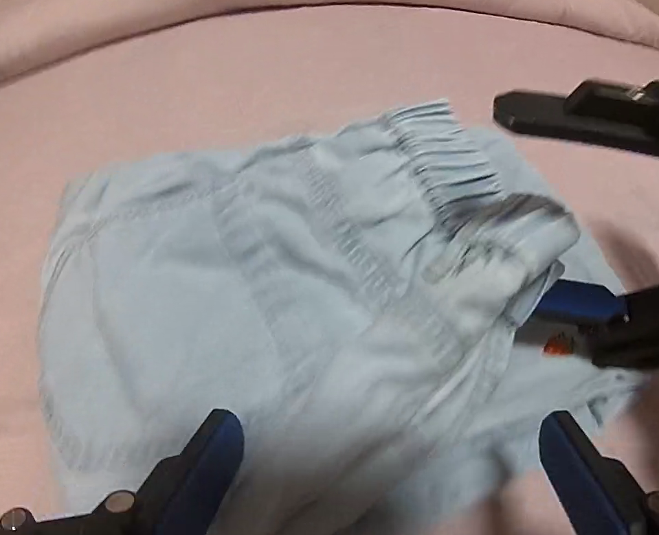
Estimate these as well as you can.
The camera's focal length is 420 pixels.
Q: What's the distance from my viewpoint to the pink bed at pixel (x=326, y=60)?
A: 12.8 inches
Q: What is the depth separation between pixel (x=436, y=479) and pixel (x=107, y=38), the farther of the two?
A: 8.6 inches
Q: Estimate how far from the lens pixel (x=611, y=496) is.
A: 2.4 inches
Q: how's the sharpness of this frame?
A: A bit soft and blurry
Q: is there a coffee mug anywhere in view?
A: No, there's no coffee mug in view.
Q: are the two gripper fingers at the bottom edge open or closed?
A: Open, spread wide apart
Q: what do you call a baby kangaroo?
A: A joey
Q: What distance separates pixel (x=62, y=140) from the camera?
A: 10.7 inches
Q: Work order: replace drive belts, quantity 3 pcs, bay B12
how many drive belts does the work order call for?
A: It calls for 3 pcs.
